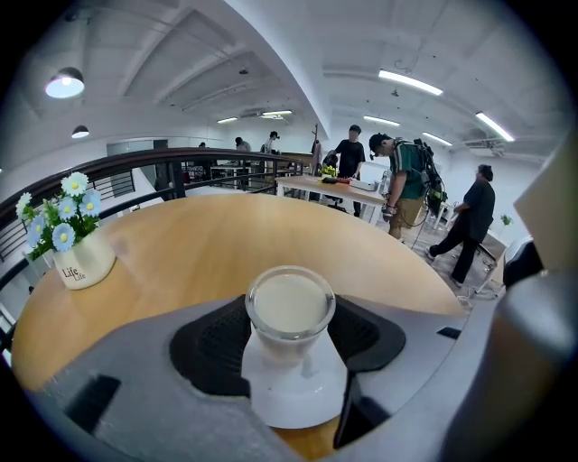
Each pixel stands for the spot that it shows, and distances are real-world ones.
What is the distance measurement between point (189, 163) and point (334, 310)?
19.643 ft

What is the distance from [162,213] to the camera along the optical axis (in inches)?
14.21

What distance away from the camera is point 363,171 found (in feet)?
16.894

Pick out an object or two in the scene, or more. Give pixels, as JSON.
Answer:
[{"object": "cup", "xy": [292, 307]}, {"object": "dish", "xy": [297, 398]}, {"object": "pot", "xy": [77, 257]}]

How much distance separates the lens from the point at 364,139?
449.4 cm

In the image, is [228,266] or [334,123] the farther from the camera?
[334,123]

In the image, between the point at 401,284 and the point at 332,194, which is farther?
the point at 332,194

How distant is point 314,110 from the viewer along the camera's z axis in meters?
2.341

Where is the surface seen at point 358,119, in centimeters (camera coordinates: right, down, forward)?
(271.8, -426.5, 417.3)

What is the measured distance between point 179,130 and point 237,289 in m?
7.461

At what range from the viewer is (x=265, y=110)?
4.546 m

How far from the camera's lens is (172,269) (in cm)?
18.0

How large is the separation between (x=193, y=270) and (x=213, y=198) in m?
0.441

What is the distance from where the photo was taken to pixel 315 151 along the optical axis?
7.521 ft

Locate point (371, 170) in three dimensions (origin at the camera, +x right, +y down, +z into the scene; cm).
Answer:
(349.7, -240.4, 500.3)

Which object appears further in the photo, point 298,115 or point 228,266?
point 298,115

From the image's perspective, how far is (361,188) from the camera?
1317 millimetres

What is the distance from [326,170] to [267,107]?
17.281 feet
